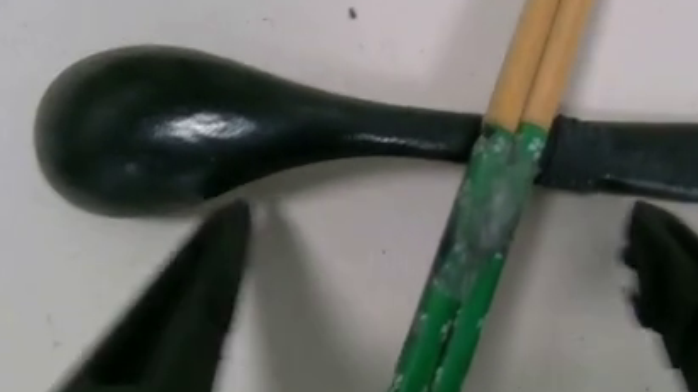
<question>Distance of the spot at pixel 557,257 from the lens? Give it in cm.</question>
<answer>12.5 cm.</answer>
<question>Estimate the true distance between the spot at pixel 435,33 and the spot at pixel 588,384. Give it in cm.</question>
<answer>9.1 cm.</answer>
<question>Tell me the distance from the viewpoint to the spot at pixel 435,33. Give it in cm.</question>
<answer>13.5 cm.</answer>
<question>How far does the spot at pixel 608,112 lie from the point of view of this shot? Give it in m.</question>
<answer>0.128 m.</answer>
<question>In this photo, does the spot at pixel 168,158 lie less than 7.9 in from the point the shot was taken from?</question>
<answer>Yes.</answer>
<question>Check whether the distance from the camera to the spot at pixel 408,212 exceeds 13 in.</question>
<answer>No.</answer>
